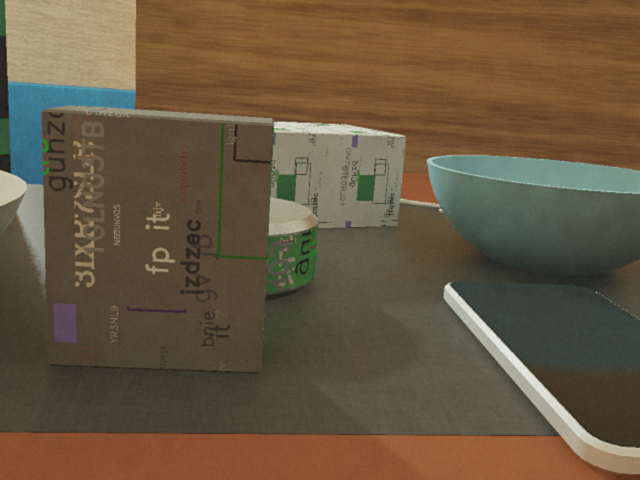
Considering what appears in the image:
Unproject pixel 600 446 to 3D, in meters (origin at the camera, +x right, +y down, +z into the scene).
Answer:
(0.075, 0.055, 0.182)

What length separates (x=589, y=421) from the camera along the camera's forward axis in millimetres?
193

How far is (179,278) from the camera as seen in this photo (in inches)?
8.60

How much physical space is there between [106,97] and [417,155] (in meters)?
2.004

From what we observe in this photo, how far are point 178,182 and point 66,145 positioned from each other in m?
0.035

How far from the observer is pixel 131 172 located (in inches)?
8.26

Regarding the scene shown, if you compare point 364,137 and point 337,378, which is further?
point 364,137

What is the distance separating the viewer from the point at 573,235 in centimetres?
34.2

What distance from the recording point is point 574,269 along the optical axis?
0.367 metres

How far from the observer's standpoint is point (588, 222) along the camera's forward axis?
336mm

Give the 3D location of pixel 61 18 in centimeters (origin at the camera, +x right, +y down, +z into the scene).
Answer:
(-155.6, -133.3, 410.6)

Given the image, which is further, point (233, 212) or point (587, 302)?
point (587, 302)

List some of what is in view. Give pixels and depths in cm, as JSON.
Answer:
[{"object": "phone", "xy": [565, 361], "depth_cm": 23.6}]

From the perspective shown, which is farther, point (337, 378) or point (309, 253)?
point (309, 253)

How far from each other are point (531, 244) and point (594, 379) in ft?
0.463

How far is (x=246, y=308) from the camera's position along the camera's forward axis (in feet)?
0.729

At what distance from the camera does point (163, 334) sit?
22.2cm

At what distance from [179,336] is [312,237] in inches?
4.21
